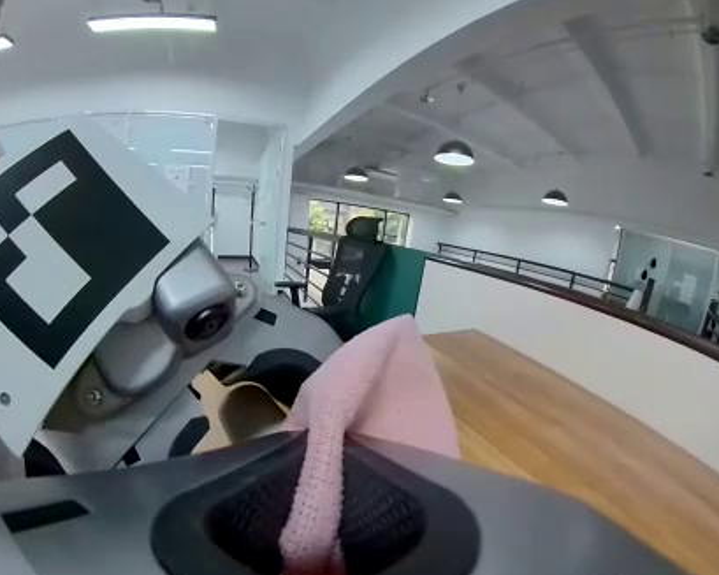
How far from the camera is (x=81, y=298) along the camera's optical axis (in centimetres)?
5.0

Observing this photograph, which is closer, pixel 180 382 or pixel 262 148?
pixel 180 382

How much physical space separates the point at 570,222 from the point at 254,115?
19.371ft

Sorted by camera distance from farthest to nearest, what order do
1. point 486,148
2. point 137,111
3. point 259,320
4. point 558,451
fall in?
point 486,148 > point 137,111 > point 558,451 > point 259,320

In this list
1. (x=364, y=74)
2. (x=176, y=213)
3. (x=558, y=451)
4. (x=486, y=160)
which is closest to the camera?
(x=176, y=213)

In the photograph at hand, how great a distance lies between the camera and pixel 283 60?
276.6 centimetres

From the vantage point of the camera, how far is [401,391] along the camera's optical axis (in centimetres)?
12.1

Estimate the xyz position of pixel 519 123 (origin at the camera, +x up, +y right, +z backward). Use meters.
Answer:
(2.834, 2.813, -3.954)

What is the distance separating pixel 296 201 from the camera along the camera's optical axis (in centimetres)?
552.4

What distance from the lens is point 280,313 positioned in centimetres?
12.3

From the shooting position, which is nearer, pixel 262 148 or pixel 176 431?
pixel 176 431

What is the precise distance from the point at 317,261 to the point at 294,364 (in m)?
3.144

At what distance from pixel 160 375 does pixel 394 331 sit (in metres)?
0.107

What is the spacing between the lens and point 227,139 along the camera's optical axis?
3.577m

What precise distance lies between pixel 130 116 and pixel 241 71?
1.496 m

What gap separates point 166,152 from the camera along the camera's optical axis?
262.9cm

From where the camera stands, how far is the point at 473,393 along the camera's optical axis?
570 millimetres

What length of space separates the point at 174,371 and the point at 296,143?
393.1 cm

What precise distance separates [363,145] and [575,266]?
194.66 inches

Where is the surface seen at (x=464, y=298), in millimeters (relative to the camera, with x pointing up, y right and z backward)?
(-40, 433, -1066)

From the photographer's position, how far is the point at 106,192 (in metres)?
0.058

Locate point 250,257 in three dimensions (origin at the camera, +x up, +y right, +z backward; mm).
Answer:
(586, -2056, -4772)
